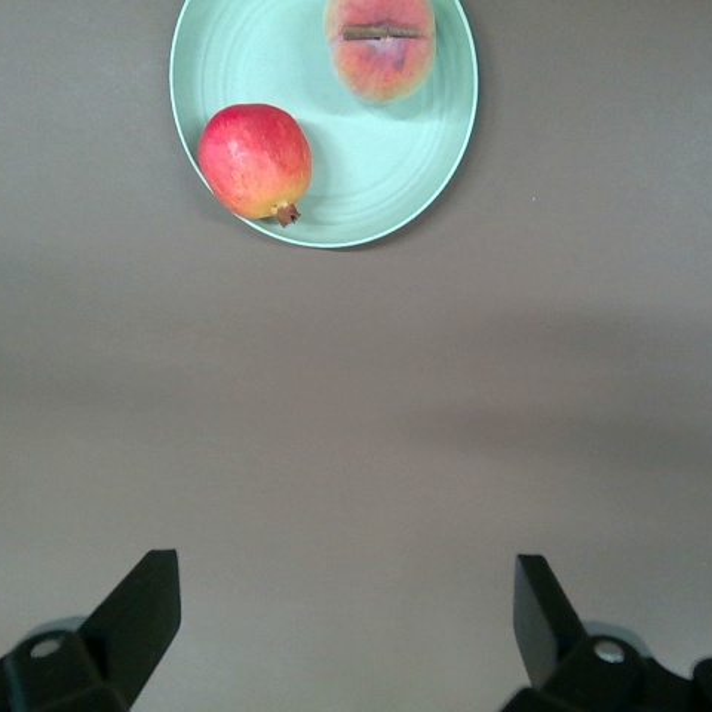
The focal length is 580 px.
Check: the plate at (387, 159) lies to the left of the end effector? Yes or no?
no
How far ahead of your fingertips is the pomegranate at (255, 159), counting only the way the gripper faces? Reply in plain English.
Something like 24.3 cm.
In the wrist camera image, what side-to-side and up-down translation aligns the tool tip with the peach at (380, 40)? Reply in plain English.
0.7 cm right and 23.8 cm up should do it.
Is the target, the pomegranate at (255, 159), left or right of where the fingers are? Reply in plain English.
For the pomegranate at (255, 159), it's left.
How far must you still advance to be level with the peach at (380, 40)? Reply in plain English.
Estimated 23.0 cm.
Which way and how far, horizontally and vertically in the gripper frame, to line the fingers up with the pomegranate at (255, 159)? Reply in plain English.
The in-plane displacement from the gripper axis to the pomegranate at (255, 159) amounts to 7.7 cm left and 16.7 cm up.
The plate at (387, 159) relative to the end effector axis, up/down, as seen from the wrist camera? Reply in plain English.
Jog 18.1 cm up.
